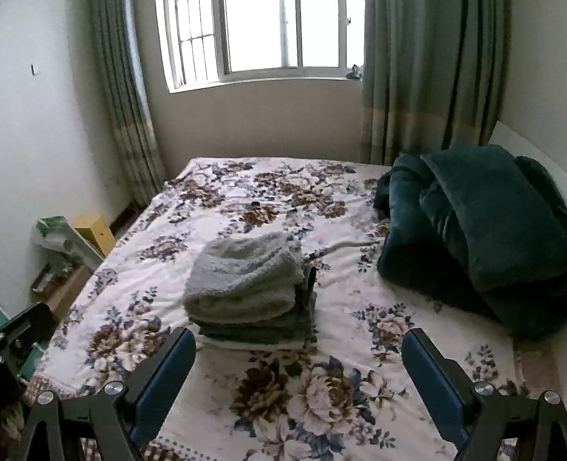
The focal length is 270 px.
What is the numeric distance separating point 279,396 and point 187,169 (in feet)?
5.061

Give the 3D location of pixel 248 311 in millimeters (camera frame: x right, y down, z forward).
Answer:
(-84, 192, 625)

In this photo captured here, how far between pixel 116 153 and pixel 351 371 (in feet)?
7.986

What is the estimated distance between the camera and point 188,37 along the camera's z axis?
170.8cm

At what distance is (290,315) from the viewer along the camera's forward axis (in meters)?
0.674

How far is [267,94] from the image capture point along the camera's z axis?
1711mm

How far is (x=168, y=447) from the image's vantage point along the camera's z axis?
0.483 meters

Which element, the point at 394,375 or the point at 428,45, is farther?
the point at 428,45

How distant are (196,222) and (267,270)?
744mm

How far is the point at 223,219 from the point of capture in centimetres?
124.1

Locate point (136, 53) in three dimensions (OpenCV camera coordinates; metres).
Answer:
(-1.129, -1.369, 1.541)

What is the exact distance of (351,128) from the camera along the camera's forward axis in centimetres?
171.5

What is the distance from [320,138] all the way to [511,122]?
1.297 metres

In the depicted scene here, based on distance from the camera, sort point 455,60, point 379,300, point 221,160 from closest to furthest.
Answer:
point 379,300 < point 455,60 < point 221,160

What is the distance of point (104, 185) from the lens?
1.955 meters

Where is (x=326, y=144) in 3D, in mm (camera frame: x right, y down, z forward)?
(291, -608, 1826)

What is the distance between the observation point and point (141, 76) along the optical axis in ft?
5.453

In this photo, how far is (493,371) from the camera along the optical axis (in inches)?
22.42

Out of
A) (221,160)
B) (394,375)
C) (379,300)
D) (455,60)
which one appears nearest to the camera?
(394,375)

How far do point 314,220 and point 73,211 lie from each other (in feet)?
6.057

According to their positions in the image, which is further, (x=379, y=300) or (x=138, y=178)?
(x=138, y=178)

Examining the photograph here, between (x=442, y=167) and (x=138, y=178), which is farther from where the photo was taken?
(x=138, y=178)

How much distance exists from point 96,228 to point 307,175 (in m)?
1.499
